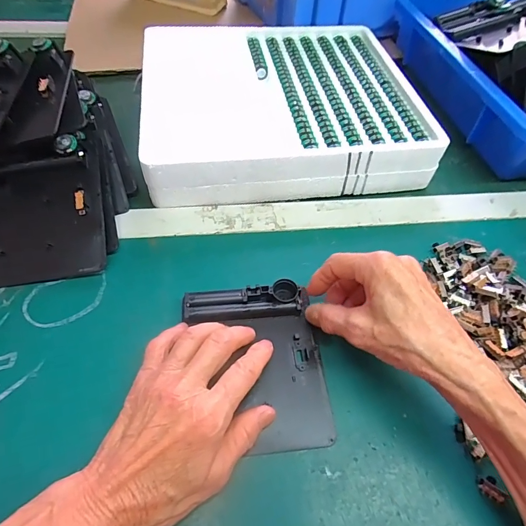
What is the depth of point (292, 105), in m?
0.434
